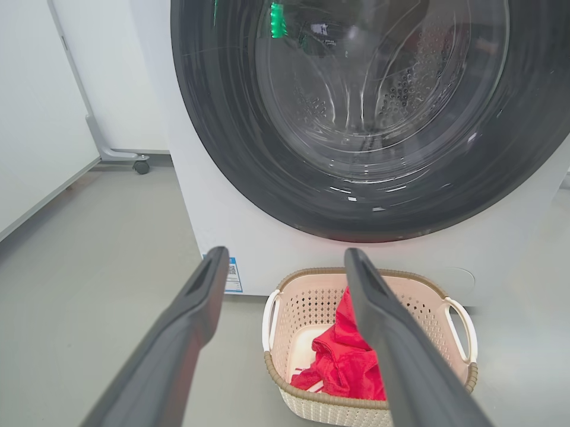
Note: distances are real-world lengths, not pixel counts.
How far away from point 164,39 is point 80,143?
2.839 feet

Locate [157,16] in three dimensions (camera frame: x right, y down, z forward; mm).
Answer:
(-155, -240, 350)

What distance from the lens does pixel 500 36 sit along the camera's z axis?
1.017 ft

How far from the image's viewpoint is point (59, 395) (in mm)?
496

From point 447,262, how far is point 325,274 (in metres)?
0.213

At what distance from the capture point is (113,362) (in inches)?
21.31

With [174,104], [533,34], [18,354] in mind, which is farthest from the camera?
[18,354]

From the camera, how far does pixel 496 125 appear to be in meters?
0.334

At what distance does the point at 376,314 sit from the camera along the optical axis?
0.252 ft

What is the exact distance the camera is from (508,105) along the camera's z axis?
1.052 ft

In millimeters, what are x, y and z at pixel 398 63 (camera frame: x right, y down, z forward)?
(148, -195, 372)

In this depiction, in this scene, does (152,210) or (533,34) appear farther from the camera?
(152,210)

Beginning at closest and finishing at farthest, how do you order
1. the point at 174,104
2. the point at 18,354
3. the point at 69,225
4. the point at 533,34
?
the point at 533,34, the point at 174,104, the point at 18,354, the point at 69,225

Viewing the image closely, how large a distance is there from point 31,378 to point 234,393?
0.375 metres

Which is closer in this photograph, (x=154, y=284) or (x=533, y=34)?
(x=533, y=34)

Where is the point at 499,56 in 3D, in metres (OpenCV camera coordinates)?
(0.247, -0.181, 0.320)

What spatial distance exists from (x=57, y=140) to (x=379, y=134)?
0.993 m

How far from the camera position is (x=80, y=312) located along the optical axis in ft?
2.090

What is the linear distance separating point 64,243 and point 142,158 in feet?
1.466

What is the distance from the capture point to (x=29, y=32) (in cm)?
78.1

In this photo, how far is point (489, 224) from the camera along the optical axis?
0.447 metres

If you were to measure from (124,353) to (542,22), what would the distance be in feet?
2.523

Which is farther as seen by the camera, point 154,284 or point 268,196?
point 154,284
